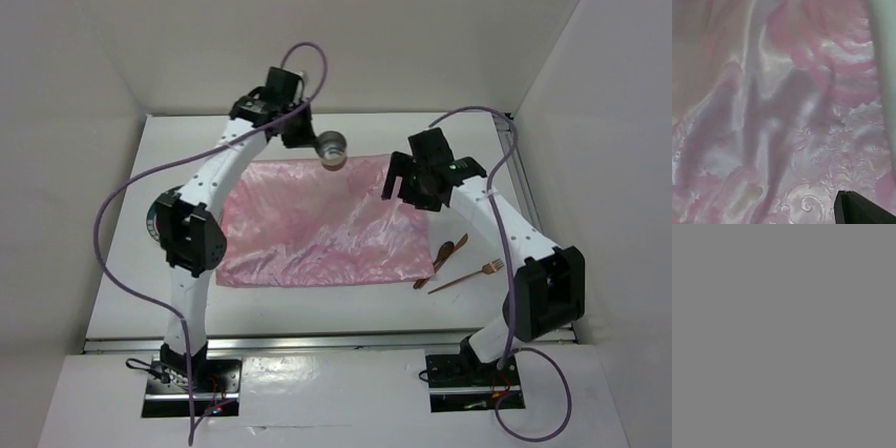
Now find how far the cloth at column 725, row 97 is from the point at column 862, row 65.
approx. 105 millimetres
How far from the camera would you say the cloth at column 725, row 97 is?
approx. 295 millimetres
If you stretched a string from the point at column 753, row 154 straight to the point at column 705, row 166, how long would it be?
approx. 46 millimetres
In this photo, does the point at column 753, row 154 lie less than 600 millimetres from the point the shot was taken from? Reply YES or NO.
YES
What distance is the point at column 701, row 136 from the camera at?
approx. 312 millimetres
